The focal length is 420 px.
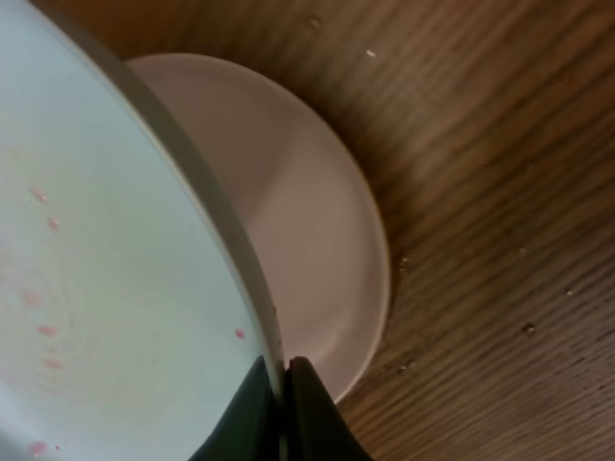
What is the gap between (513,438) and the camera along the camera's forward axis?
18.5 centimetres

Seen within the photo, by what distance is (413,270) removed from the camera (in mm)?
179

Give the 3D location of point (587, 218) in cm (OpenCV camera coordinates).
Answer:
(10.1, -0.4, 15.6)

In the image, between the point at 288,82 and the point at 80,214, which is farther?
the point at 288,82

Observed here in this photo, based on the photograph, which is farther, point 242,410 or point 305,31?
point 305,31

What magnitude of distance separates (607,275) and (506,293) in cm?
3.4

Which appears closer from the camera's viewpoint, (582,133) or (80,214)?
(80,214)

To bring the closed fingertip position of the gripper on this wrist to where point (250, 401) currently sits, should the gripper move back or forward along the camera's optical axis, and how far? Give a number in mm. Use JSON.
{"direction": "back", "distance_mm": 25}

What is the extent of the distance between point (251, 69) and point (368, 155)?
0.200ft

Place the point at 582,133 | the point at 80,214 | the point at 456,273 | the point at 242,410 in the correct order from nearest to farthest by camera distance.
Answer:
the point at 242,410
the point at 80,214
the point at 582,133
the point at 456,273

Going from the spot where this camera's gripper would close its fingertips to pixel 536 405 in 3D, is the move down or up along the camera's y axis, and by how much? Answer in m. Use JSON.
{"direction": "down", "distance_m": 0.038}

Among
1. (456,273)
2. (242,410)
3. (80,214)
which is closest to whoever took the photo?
(242,410)

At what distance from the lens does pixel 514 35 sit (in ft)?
0.49

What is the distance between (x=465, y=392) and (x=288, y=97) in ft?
0.48

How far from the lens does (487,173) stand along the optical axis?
162mm

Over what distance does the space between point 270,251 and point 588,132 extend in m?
0.13

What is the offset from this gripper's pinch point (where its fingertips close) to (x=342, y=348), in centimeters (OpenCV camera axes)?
(2.2, 1.9, 9.4)

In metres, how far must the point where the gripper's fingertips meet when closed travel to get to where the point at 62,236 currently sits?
0.06

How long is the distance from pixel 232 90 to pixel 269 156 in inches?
1.20

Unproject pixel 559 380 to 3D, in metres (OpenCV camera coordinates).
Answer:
(0.101, 0.061, 0.174)

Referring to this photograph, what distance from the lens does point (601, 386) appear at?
17.0cm

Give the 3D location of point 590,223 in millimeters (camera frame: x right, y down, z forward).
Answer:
(102, -3, 157)

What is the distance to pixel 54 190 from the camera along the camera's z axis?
93 mm

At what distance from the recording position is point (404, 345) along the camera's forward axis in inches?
7.41

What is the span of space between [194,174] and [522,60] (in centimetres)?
13.0

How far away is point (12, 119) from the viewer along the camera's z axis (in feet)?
0.30

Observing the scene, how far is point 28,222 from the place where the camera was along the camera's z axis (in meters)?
0.10
